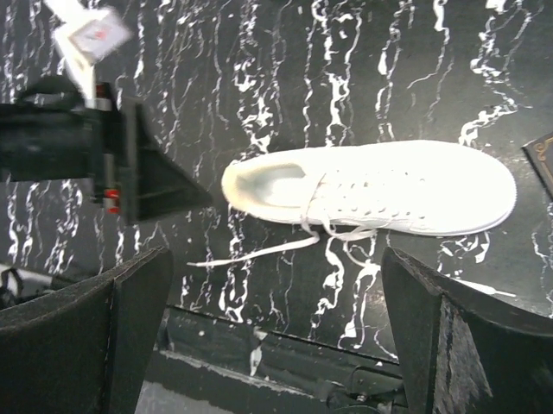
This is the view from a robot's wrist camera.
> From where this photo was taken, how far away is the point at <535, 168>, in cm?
About 35.9 centimeters.
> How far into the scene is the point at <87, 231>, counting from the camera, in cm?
About 62.3 centimeters.
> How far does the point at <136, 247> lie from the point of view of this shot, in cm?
About 57.9 centimeters.
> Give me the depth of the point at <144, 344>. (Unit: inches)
About 4.8 inches.
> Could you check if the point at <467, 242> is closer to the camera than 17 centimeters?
No.
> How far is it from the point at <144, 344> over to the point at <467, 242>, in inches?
About 14.2 inches.
